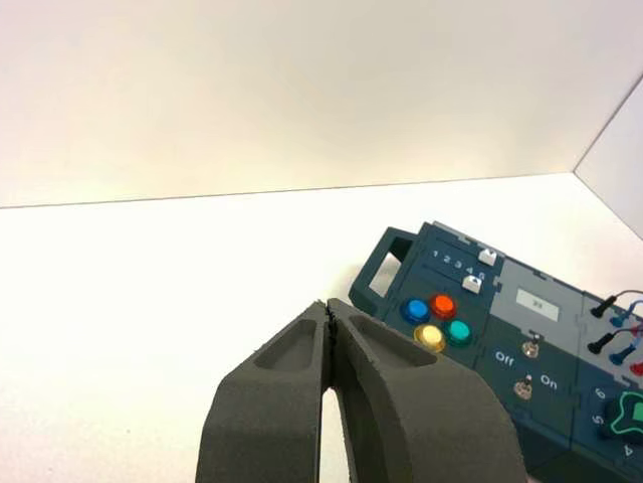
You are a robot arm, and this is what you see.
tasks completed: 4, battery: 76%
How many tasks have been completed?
4 tasks have been completed.
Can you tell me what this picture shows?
A dark gripper reaches over a white surface toward a dark control panel with colourful buttons, switches and cables.
What's the depth to the box near 568,323?
Around 504 mm
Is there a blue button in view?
Yes, there is a blue button.
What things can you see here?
I can see gripper fingers, a dark panel with a handle, coloured buttons, toggle switches, sliders, a dial and some plugged-in cables.
